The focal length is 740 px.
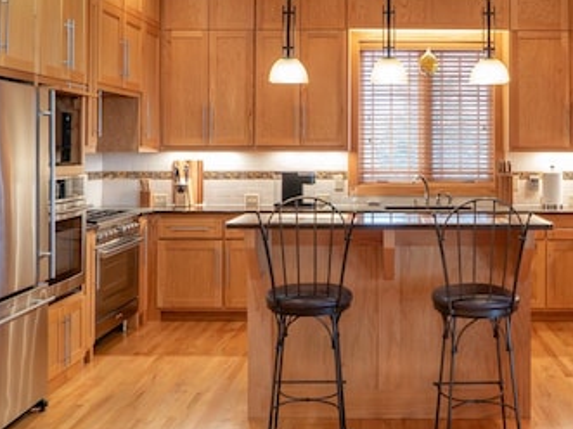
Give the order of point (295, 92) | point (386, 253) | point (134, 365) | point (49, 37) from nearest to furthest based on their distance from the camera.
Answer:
point (386, 253)
point (49, 37)
point (134, 365)
point (295, 92)

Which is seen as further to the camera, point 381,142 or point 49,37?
point 381,142

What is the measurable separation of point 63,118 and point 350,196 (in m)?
2.82

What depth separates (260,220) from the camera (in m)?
3.59

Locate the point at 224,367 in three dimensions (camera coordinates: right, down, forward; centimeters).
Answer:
(-40, 101, 492)

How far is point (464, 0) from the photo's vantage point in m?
6.23

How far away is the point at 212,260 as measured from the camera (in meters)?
6.21

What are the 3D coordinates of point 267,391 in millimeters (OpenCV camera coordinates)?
(-94, 925, 3854)

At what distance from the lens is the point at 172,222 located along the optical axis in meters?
6.24

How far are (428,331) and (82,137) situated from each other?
2.51 metres

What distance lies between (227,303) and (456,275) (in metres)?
2.84

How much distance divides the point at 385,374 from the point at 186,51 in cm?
382

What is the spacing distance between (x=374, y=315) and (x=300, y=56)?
3251mm

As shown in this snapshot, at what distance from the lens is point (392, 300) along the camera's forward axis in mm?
3787

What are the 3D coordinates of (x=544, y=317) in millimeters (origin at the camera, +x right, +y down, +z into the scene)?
(2203, 881, 6078)

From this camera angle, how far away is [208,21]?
6515 mm

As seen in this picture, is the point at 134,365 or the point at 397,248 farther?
the point at 134,365

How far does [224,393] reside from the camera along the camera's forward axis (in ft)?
14.3

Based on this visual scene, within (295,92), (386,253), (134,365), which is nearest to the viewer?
(386,253)

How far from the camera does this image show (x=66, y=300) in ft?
14.9

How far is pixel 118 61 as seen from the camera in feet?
18.6

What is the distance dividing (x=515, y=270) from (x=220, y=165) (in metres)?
3.75
